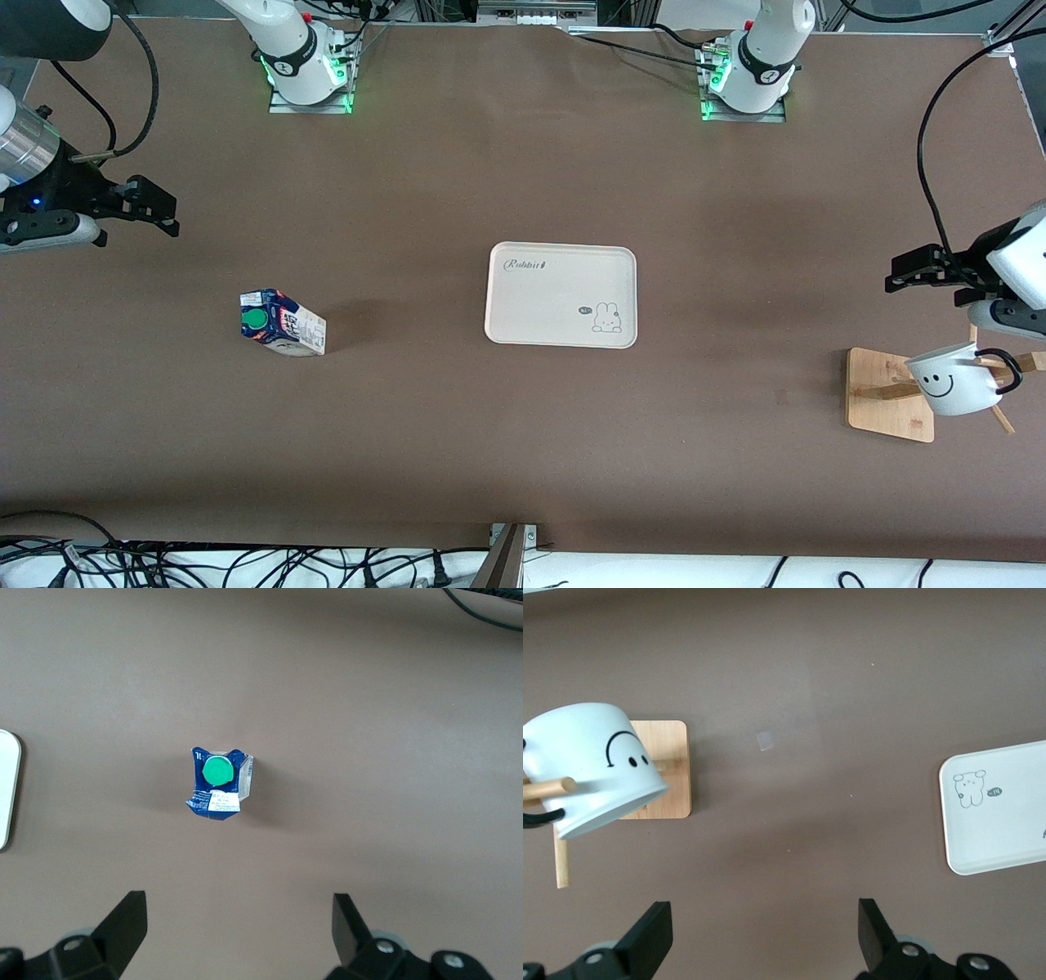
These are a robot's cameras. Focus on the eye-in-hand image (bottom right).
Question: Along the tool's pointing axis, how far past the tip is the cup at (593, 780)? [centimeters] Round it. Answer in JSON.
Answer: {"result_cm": 7}

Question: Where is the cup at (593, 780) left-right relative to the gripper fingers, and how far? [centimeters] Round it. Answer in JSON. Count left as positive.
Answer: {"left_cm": 13}

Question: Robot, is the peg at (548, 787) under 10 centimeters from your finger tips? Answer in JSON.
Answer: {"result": false}

